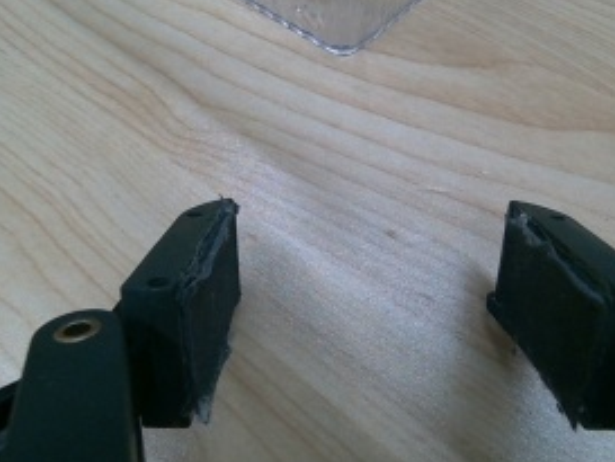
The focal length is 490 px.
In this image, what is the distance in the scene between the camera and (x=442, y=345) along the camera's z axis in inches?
3.97

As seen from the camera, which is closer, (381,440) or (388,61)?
(381,440)

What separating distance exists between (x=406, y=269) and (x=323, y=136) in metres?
0.042

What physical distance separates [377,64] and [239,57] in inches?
1.57

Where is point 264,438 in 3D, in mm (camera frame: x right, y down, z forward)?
(-8, 39, 94)

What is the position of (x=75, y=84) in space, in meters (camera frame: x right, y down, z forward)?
(-0.065, -0.041, 0.139)

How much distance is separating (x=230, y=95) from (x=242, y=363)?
73mm

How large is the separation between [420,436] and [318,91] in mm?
90

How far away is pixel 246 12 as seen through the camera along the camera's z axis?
0.151m

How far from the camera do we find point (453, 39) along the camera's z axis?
0.470 ft

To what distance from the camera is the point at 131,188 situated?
12.2 centimetres

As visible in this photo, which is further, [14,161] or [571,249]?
[14,161]

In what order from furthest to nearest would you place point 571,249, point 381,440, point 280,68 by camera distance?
point 280,68, point 381,440, point 571,249

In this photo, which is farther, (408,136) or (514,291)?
(408,136)

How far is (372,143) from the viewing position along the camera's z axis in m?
0.126

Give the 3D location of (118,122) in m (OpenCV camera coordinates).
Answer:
(-0.050, -0.029, 0.132)

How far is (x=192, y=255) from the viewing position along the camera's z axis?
7.3 cm

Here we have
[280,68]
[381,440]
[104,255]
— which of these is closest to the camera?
[381,440]

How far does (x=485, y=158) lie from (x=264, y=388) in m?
0.077

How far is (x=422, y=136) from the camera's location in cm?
12.6

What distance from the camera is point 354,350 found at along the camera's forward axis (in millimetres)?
101

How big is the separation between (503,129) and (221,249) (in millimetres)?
85

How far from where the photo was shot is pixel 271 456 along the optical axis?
0.304 feet
